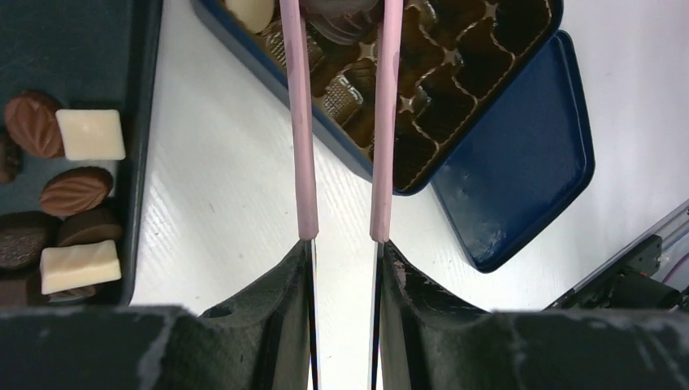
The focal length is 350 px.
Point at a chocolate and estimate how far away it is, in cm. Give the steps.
Position in the image: (77, 190)
Opposite edges: (69, 170), (83, 211)
Apparent span = √((83 - 69)² + (211 - 170)²) = 43 px
Physical span ≈ 2.4 cm
Depth = focal length · physical span / apparent span = 350 · 2.4 / 43 = 19.5 cm
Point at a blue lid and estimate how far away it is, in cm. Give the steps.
Position in the image: (515, 174)
Opposite edges: (457, 236), (583, 95)
Apparent span = √((583 - 457)² + (236 - 95)²) = 189 px
Physical span ≈ 19.4 cm
Depth = focal length · physical span / apparent span = 350 · 19.4 / 189 = 35.9 cm
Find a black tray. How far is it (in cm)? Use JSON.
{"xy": [77, 44], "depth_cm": 18.7}
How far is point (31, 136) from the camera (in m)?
0.178
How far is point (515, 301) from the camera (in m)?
0.424
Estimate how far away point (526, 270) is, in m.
0.415
